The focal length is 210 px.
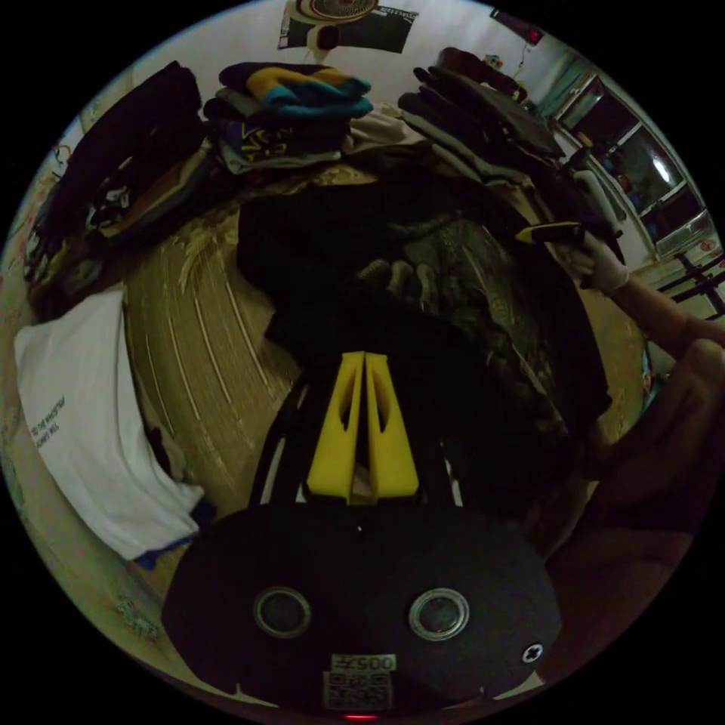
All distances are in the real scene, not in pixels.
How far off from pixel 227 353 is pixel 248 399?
0.081 metres

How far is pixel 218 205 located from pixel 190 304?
264 mm

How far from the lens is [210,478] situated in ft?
0.840

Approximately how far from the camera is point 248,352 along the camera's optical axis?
0.976 ft

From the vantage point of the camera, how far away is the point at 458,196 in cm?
43.7

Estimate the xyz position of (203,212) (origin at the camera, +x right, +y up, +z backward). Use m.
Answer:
(-0.365, 0.357, -0.319)

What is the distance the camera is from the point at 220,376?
11.20 inches

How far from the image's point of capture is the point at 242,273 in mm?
302

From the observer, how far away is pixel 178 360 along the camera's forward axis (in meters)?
0.274

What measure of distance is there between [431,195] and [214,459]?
71.5cm

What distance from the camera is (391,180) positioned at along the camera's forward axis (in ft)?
1.347

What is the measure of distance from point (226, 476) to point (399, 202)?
0.629 m

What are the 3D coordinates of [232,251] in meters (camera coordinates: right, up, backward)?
(-0.246, 0.223, -0.319)

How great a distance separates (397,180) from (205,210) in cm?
46.7

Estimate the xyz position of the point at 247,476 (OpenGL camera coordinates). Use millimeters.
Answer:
(-175, -159, -268)

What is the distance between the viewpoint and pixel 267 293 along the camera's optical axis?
306 mm

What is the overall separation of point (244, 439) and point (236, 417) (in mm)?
36

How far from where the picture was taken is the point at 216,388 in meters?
0.280
